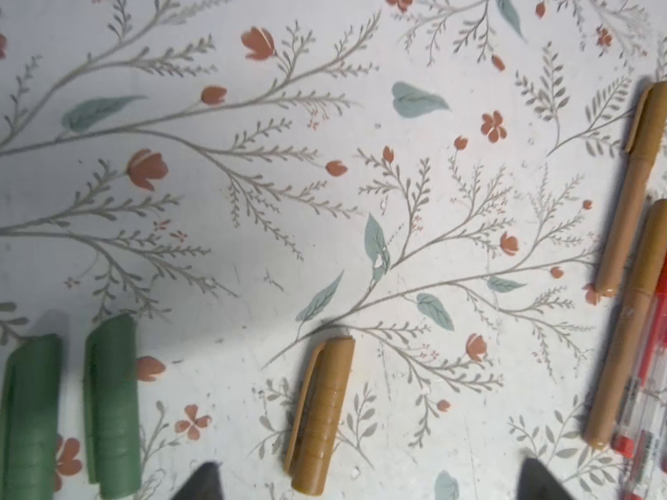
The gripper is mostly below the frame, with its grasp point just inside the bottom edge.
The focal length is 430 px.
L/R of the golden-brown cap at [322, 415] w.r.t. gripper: left
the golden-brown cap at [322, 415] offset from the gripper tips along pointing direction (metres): 0.060
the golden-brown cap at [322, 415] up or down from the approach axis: down
